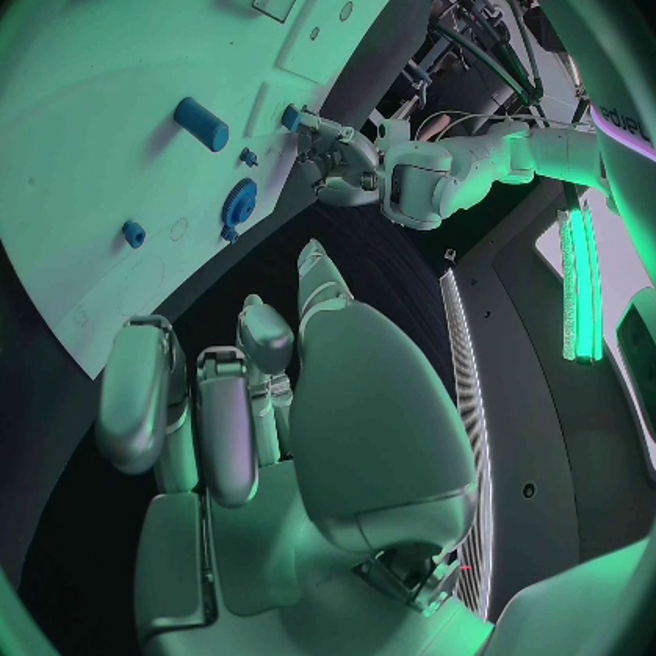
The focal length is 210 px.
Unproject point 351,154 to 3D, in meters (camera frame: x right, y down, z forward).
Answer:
(0.034, -0.190, 0.252)

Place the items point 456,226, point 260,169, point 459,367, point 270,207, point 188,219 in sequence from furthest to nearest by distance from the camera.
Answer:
1. point 456,226
2. point 459,367
3. point 270,207
4. point 260,169
5. point 188,219

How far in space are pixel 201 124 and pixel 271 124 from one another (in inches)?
5.42

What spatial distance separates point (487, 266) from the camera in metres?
2.084

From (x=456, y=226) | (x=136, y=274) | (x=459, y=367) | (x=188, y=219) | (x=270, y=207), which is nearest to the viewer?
(x=136, y=274)

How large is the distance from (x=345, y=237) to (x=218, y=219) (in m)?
1.473

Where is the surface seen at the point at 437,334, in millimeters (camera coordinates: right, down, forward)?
(1138, 46, 2035)

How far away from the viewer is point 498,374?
137.0 centimetres

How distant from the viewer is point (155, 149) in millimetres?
92

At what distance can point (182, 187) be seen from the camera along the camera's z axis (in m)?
0.143

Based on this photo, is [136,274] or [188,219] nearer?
[136,274]

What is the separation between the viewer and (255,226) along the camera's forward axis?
40.5 centimetres

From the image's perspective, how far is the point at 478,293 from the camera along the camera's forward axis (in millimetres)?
2024

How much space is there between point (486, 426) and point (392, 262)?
1.421 m

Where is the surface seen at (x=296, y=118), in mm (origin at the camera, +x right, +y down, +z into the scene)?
(-33, -196, 199)

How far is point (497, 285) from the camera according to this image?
182.7 cm

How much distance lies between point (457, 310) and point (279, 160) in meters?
2.472

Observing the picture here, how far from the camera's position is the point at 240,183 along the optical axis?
0.752 ft

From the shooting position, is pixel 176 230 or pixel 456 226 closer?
pixel 176 230

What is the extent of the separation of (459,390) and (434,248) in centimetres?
169.3

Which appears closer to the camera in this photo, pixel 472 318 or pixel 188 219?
pixel 188 219

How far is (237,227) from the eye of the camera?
0.312 meters

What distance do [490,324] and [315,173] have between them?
2.091 meters
